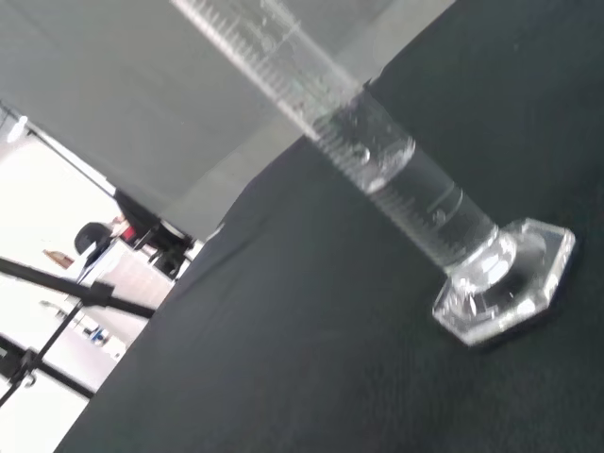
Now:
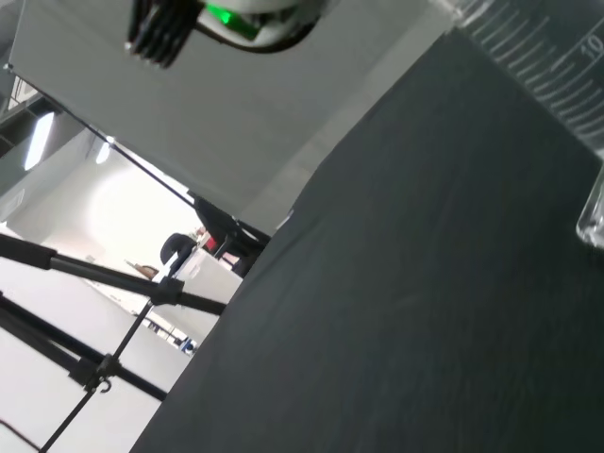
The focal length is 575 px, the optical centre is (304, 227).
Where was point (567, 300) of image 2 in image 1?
[423, 357]
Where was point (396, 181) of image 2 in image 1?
[320, 225]
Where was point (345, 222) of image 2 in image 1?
[274, 252]
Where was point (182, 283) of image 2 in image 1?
[113, 287]
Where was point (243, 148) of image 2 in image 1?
[173, 148]
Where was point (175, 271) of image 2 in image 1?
[91, 262]
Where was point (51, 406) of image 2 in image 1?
out of view
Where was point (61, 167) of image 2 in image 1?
out of view
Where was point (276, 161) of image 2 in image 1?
[204, 163]
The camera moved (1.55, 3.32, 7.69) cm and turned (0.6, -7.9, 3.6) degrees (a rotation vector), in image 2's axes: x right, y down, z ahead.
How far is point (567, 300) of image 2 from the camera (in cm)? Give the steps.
In image 1: (423, 357)
Lens distortion: small
Corrected for the turn = (423, 357) rotated by (-0.6, 7.9, -3.6) degrees = (518, 358)
Parallax in y = 358 - 300 = 58 px
Pixels from centre = 358 - 227 = 131 px
Depth = (focal length * move down - pixels from centre * move ahead) / parallax = (575 * 3.32 - 131 * 7.69) / 58 = (1909 - 1007.39) / 58 = 901.61 / 58 = 15.5 cm
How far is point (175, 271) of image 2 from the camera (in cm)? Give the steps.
In image 1: (91, 262)
Lens distortion: small
Corrected for the turn = (91, 262) rotated by (-0.6, 7.9, -3.6) degrees = (180, 277)
Parallax in y = 277 - 271 = 6 px, too small to triangulate
Depth: about 282.3 cm
